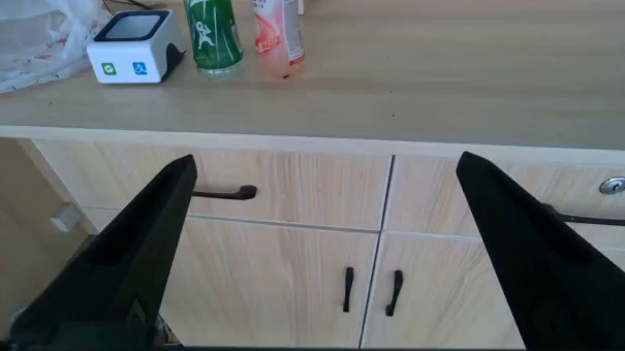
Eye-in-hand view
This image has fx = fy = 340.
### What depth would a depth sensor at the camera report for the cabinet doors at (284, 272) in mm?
601

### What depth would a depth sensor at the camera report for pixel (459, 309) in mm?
634

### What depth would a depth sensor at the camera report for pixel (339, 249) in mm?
522

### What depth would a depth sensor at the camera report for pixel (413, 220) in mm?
456

